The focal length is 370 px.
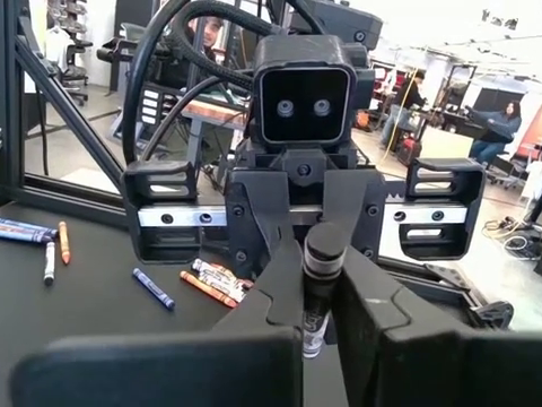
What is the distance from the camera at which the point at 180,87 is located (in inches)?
78.20

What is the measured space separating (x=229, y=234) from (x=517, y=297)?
9.287 ft

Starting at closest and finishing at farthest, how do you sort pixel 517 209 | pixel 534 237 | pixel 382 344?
pixel 382 344, pixel 534 237, pixel 517 209

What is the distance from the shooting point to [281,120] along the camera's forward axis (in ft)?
0.63

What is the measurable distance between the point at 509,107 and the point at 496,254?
211.1 centimetres

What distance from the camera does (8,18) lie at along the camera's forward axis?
0.48 meters

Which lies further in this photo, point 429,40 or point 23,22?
point 429,40

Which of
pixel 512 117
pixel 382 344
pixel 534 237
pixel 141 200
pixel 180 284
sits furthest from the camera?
pixel 512 117

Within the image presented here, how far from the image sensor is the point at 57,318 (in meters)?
0.37

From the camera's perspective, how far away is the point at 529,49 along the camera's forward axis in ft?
13.23

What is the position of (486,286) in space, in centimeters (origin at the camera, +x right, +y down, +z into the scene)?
(146.8, 56.6, 244.4)

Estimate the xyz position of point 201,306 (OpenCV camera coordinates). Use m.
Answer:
(-0.081, 0.121, 0.432)

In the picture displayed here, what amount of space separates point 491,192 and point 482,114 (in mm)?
948

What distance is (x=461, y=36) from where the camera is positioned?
13.938 feet

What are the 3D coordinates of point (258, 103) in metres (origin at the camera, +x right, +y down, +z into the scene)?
(-0.006, -0.050, 0.183)

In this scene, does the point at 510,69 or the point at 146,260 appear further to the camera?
the point at 510,69

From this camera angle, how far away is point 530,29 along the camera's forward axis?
3961mm

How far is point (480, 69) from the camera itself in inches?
169.33

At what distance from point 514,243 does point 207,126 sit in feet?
9.46

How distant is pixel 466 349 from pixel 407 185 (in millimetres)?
165

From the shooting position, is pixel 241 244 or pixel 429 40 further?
pixel 429 40

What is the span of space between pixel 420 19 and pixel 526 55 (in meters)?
1.27

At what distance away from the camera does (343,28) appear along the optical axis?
0.726 ft
